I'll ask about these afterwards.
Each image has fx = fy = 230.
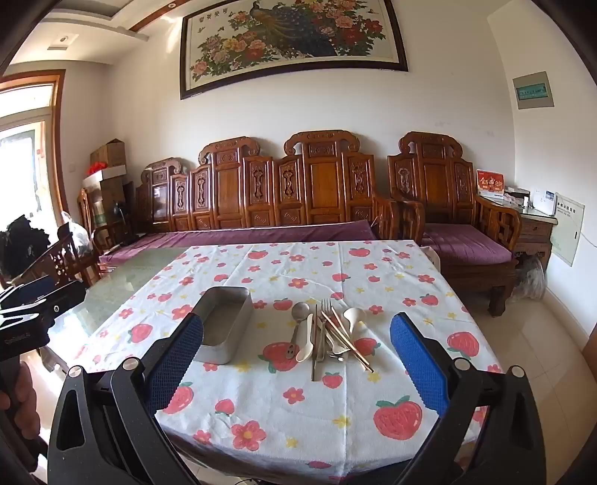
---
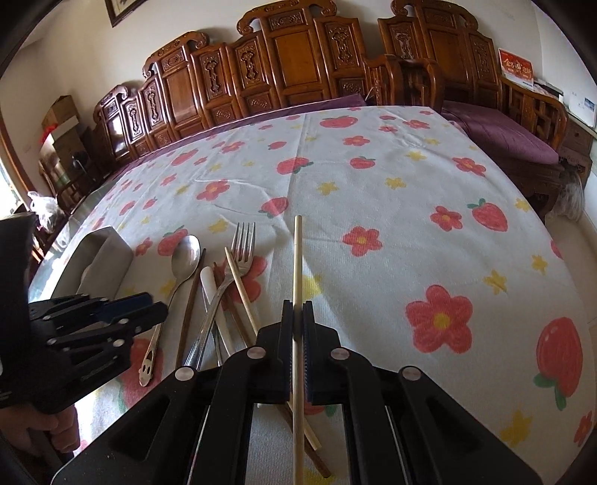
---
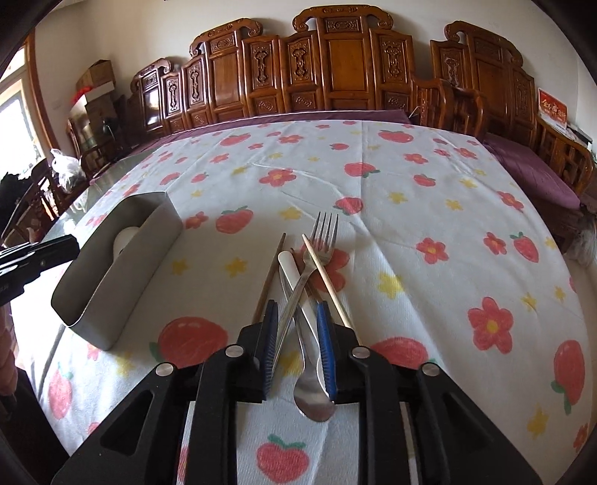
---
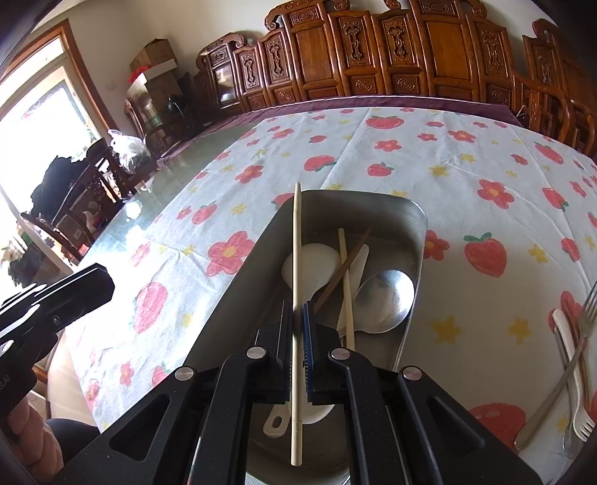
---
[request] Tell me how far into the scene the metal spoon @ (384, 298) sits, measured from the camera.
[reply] About 15.5 centimeters.
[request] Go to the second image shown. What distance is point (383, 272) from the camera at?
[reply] About 17.7 centimeters.
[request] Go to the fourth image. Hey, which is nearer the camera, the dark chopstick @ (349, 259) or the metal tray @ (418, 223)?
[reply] The metal tray.
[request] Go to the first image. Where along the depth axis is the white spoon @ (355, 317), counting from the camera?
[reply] About 49.6 centimeters.
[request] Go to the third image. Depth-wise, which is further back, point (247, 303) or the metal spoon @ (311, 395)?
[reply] Point (247, 303).
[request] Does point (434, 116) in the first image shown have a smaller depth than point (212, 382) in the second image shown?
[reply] No.
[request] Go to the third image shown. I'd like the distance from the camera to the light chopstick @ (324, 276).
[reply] About 19.6 centimeters.
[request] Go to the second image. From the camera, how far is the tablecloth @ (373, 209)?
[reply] About 22.7 centimeters.
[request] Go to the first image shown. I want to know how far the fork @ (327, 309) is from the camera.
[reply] About 54.7 centimeters.
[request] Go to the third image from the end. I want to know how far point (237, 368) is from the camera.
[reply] About 6.9 centimeters.
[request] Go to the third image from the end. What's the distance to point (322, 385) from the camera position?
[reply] About 6.7 centimeters.
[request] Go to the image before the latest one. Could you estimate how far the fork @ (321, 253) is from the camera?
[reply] About 22.0 centimeters.
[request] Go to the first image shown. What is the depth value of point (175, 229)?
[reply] About 178.0 centimeters.
